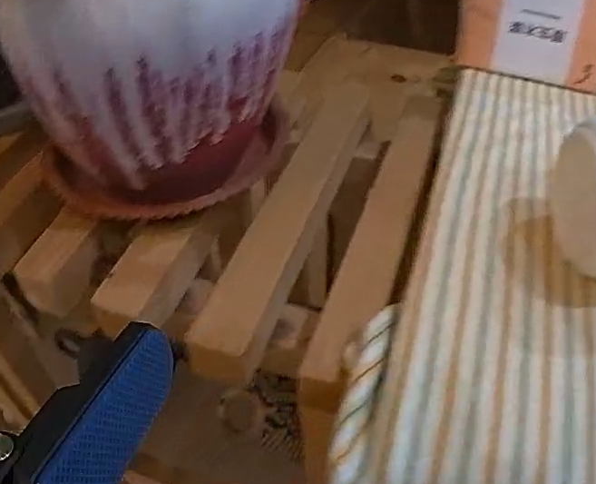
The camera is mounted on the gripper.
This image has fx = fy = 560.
### Find the depth of pixel (x=483, y=284). (in millimeters)
230 millimetres

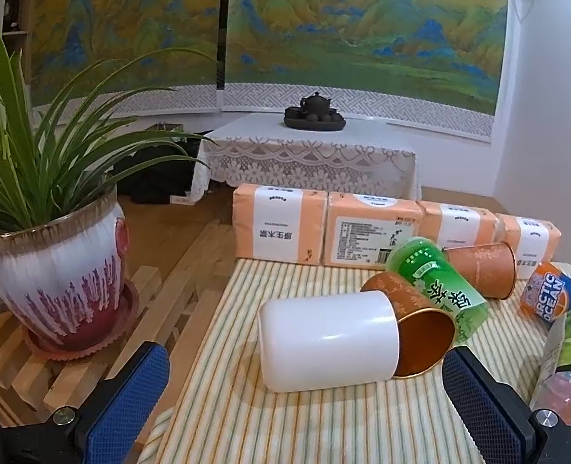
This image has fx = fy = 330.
### Find the depth of pixel (x=449, y=260). (in millimeters)
347 millimetres

